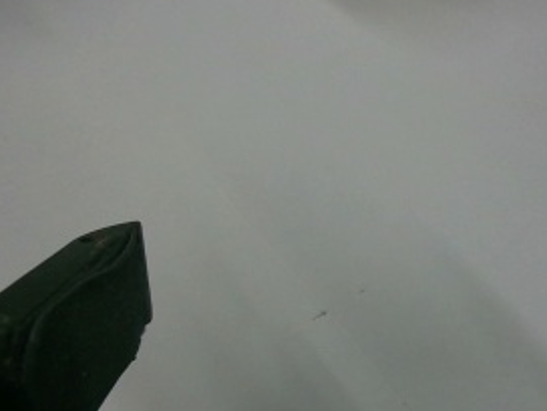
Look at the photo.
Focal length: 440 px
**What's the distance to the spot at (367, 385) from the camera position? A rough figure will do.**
0.15 m

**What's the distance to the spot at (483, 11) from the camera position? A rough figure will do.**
0.28 m

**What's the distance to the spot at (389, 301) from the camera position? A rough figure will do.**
0.16 m

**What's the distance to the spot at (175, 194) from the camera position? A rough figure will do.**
0.19 m

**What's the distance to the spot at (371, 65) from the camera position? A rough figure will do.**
0.24 m

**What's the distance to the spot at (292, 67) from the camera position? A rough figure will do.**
0.24 m

